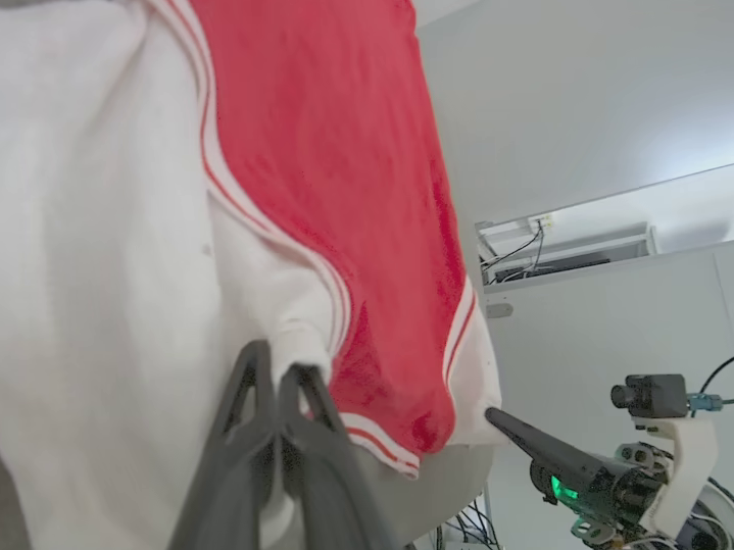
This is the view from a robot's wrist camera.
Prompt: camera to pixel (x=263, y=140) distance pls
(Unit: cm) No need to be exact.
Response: About 19 cm from the camera.

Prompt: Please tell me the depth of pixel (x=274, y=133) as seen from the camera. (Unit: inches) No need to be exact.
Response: Looks like 8 in.

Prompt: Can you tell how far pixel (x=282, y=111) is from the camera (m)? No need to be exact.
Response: I'd say 0.20 m.

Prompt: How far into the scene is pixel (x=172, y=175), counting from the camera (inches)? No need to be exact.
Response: Somewhere near 5 in.

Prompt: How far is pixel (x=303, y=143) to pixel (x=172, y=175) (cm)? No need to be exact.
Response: Roughly 10 cm in a straight line.

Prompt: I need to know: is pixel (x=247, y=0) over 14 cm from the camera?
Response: Yes

